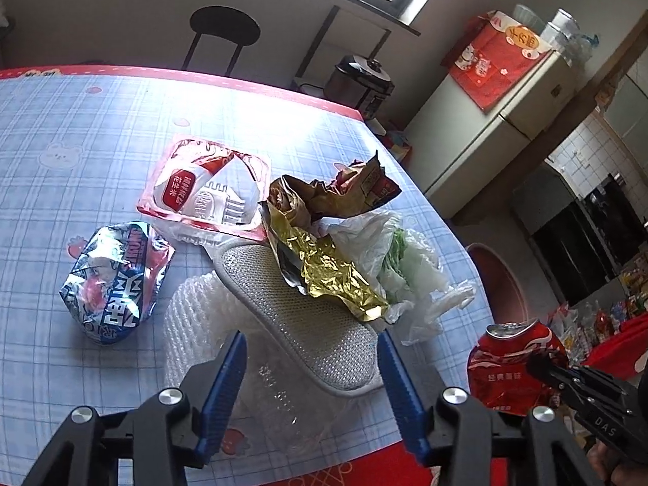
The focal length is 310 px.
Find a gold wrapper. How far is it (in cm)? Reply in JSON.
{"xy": [339, 274], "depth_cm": 28.4}
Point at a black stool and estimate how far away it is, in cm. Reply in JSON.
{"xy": [229, 24], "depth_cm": 76.6}
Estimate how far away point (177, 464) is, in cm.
5.7
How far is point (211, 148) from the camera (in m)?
0.334
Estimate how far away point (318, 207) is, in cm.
33.5
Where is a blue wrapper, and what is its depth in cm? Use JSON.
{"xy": [108, 293], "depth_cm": 22.4}
